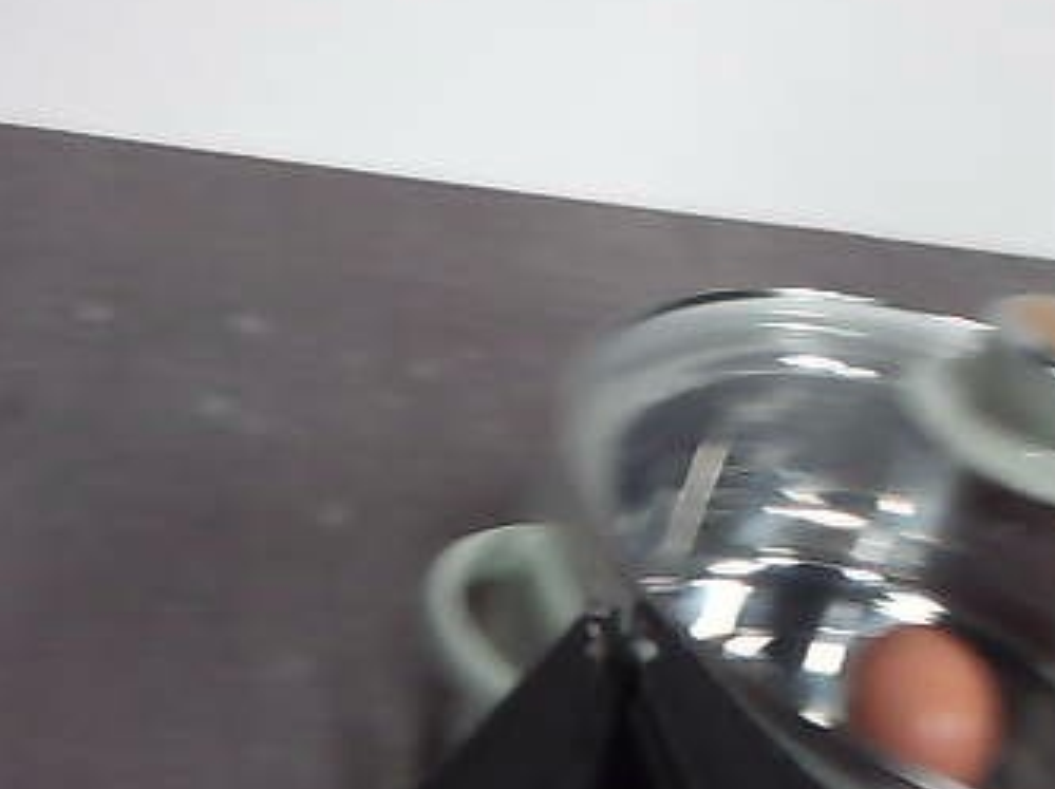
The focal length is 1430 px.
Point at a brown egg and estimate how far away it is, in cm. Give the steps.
Pixel: (923, 689)
Opposite edges: (849, 673), (1003, 722)
Apparent span = sqrt((1003 - 849)^2 + (722 - 673)^2) = 162 px
Actual span: about 4.3 cm
Distance from the camera = focal length * actual span / apparent span = 1430 * 4.3 / 162 = 38.0 cm
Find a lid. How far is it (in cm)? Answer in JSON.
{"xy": [818, 470], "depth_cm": 45.8}
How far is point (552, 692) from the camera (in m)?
0.110
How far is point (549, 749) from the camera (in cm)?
10.0
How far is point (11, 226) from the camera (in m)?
0.665
